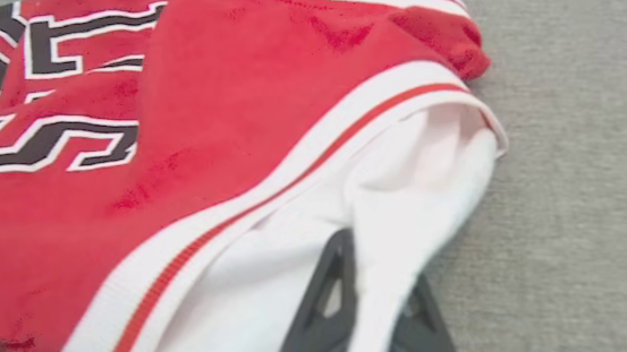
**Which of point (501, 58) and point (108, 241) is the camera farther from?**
point (501, 58)

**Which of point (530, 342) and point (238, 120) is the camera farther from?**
point (238, 120)

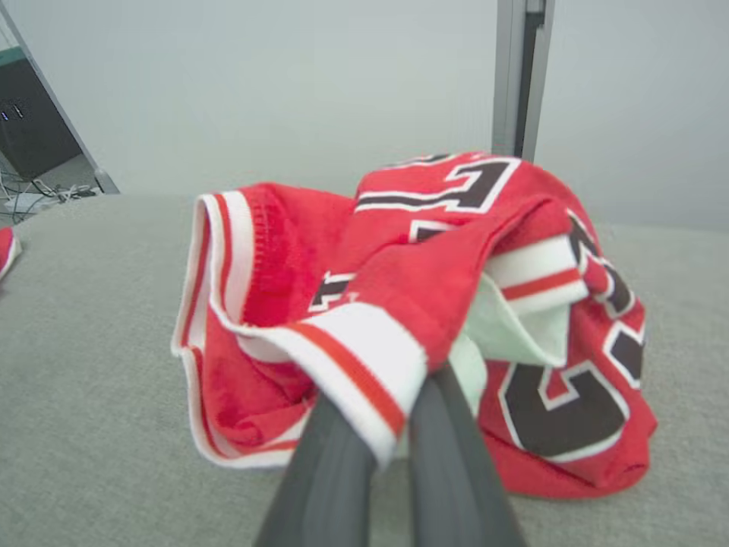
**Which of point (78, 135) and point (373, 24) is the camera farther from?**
point (78, 135)

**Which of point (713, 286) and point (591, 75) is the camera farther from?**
point (591, 75)

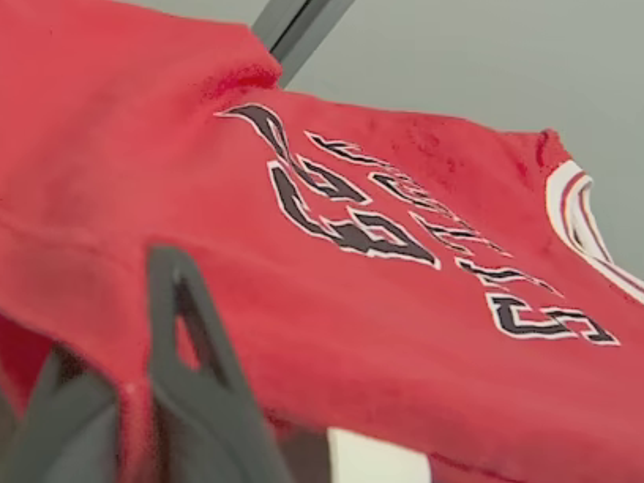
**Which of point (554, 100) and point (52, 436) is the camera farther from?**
point (554, 100)

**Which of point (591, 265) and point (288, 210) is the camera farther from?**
point (591, 265)

